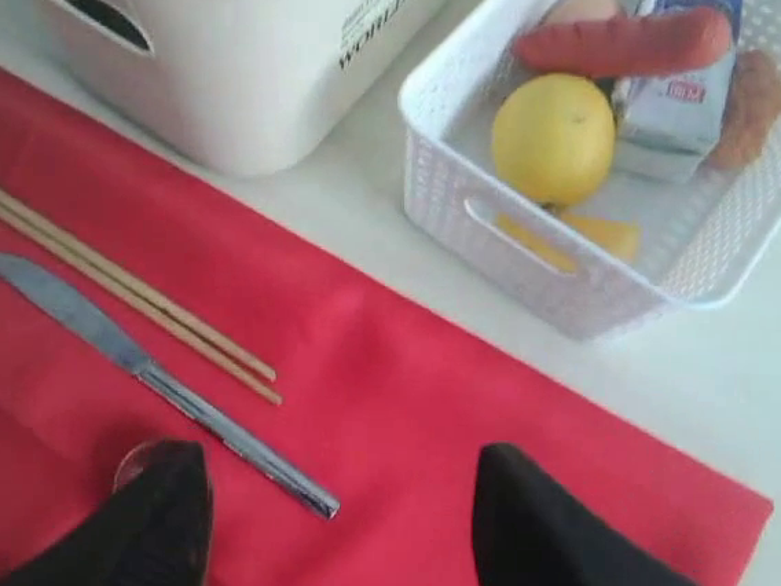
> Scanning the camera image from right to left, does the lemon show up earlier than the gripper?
yes
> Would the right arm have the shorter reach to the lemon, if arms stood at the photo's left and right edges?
yes
